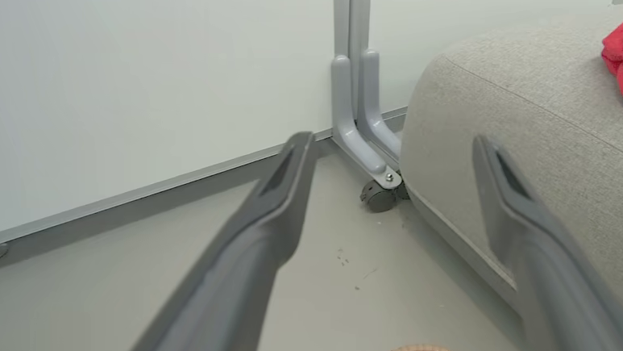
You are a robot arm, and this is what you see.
viewer distance to pixel [346, 8]: 686 millimeters
pixel [85, 100] ↔ pixel [403, 88] distance: 585 millimeters
pixel [309, 325] depth: 583 millimeters
camera-to-pixel [129, 41] distance: 569 millimeters
